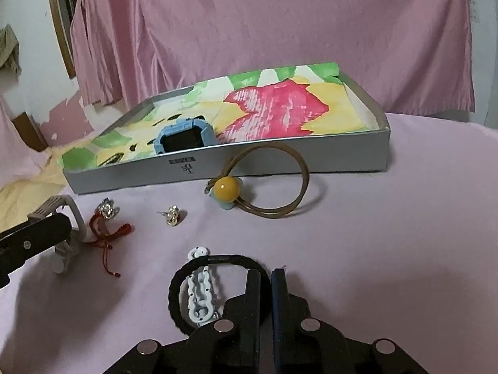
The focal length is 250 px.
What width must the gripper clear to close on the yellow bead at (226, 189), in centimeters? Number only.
1.8
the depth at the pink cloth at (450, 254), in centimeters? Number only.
11.7
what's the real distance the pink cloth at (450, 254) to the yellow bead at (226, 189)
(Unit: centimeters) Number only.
15.3
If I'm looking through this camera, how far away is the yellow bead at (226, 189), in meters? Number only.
0.162
